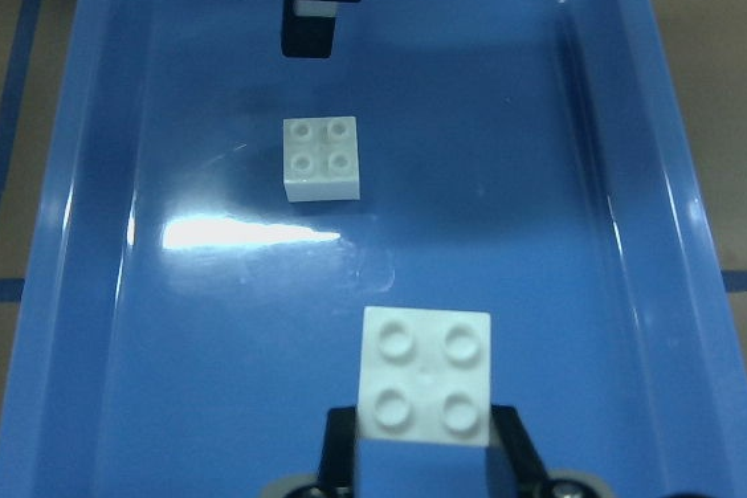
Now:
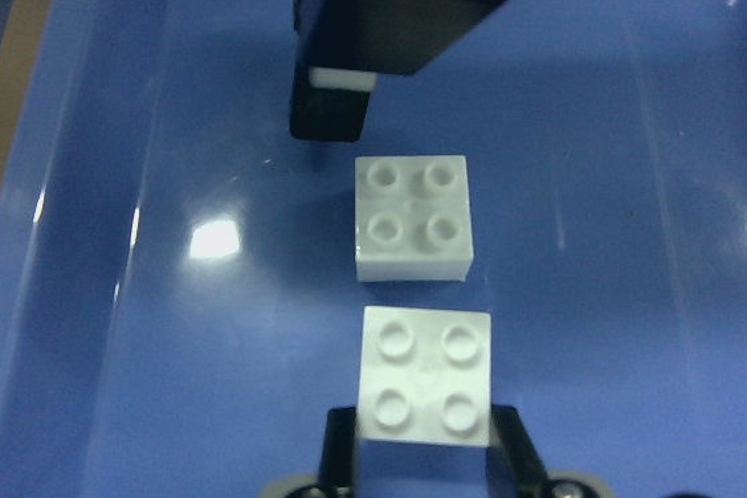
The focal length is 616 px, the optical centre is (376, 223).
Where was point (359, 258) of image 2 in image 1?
[286, 183]
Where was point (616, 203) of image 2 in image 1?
[462, 147]
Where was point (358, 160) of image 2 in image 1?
[285, 121]
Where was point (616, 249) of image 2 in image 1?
[460, 176]
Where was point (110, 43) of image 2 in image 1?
[114, 48]
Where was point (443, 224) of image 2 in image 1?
[338, 158]
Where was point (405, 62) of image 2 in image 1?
moved
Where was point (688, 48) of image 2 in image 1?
[517, 41]
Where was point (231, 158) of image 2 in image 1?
[200, 125]
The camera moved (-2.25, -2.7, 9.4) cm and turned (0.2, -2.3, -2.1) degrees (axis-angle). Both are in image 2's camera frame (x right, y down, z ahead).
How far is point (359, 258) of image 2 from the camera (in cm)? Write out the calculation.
Match in image 1: (286, 183)
Lens distortion: small
Without the rotation = (286, 183) rotated by (-0.2, 2.3, 2.1) degrees = (313, 183)
Shift in y = 183 - 258 = -75 px
Pixels from centre = 183 - 223 = -40 px
Depth = (focal length * move down - pixels from centre * move ahead) / shift = (616 * (-2.7) - (-40) * 9.4) / (-75) = (-1663.2 - (-376)) / (-75) = -1287.2 / (-75) = 17.2 cm
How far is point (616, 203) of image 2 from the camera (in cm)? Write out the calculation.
Match in image 1: (462, 147)
Lens distortion: small
Without the rotation = (462, 147) rotated by (-0.2, 2.3, 2.1) degrees = (490, 152)
Shift in x = 490 - 616 = -126 px
Pixels from centre = 490 - 376 = 114 px
Depth = (focal length * move right - pixels from centre * move ahead) / shift = (616 * (-2.25) - 114 * 9.4) / (-126) = (-1386 - 1071.6) / (-126) = -2457.6 / (-126) = 19.5 cm
